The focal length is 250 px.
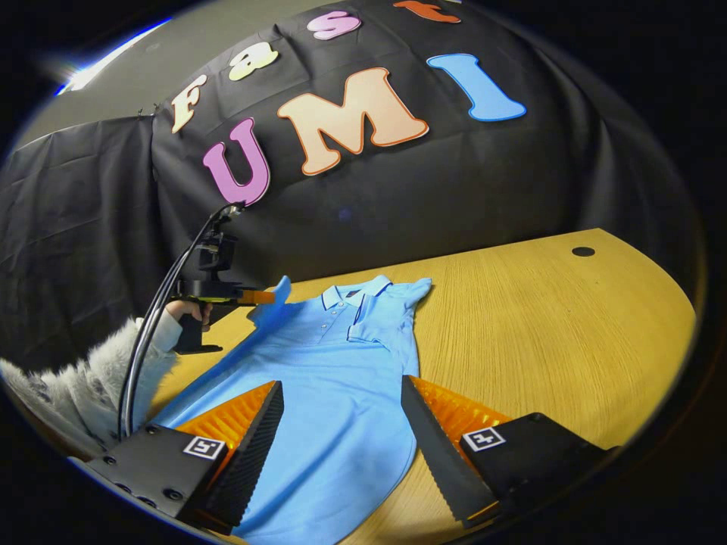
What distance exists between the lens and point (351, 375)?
28.3 cm

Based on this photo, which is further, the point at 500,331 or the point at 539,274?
the point at 539,274

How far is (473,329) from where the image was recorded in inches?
11.64

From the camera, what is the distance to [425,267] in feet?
1.891

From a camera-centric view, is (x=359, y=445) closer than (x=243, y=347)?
Yes

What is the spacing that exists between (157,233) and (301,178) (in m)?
0.681

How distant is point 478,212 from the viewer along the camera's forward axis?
544mm

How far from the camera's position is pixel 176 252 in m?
0.786

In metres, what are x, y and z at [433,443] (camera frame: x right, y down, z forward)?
(0.033, 0.082, 0.075)

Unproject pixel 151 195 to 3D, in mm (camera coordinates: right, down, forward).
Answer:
(-887, -391, 678)

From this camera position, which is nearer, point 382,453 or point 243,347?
point 382,453

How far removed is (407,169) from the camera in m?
0.546

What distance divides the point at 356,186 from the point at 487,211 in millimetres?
346

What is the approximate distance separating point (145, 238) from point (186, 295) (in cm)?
69.7

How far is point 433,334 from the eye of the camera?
31.7 cm

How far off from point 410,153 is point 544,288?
0.453m

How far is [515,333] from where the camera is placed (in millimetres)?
256

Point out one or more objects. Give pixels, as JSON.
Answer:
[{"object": "dark cable", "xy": [154, 316]}, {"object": "fuzzy pale sleeve", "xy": [75, 378]}]
